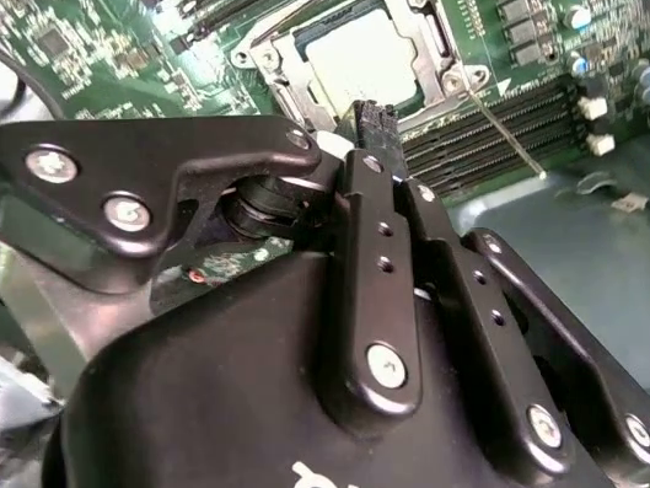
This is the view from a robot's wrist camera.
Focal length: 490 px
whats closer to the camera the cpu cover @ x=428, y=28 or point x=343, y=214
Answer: point x=343, y=214
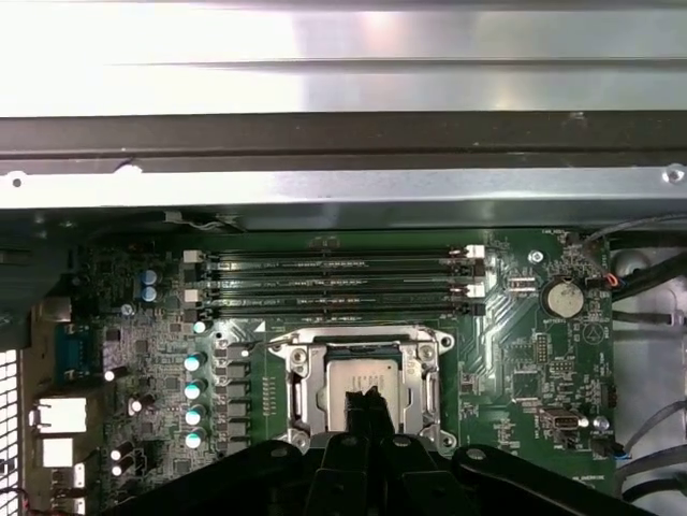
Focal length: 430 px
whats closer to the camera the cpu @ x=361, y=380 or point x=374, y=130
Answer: point x=374, y=130
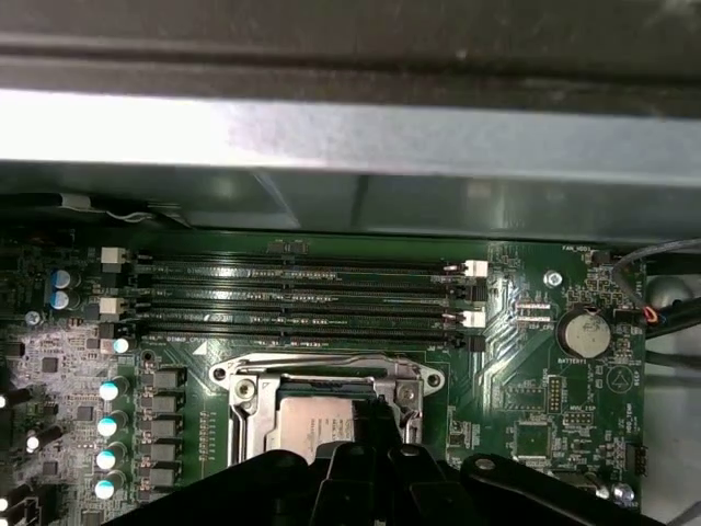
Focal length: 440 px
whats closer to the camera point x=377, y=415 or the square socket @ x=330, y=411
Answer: point x=377, y=415
